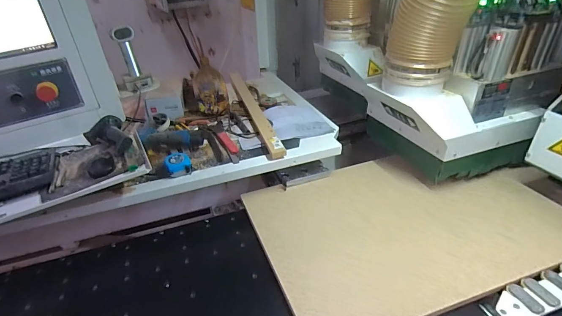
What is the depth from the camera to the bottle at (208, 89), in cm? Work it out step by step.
Edges: (202, 55), (217, 115)
True size across the view ≈ 22.2 cm
Apparent size = √((217 − 202)² + (115 − 55)²) = 62 px
Focal length ≈ 320 px
Depth = focal length × true size ÷ apparent size = 320 × 22.2 ÷ 62 = 114.6 cm
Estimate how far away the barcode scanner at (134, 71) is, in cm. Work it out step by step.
Edges: (115, 28), (145, 91)
True size across the view ≈ 20.2 cm
Apparent size = √((145 − 115)² + (91 − 28)²) = 70 px
Depth = focal length × true size ÷ apparent size = 320 × 20.2 ÷ 70 = 92.3 cm
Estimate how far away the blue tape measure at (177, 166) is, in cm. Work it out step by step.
Edges: (163, 165), (191, 165)
True size across the view ≈ 7.7 cm
Apparent size = 191 − 163 = 28 px
Depth = focal length × true size ÷ apparent size = 320 × 7.7 ÷ 28 = 88.0 cm
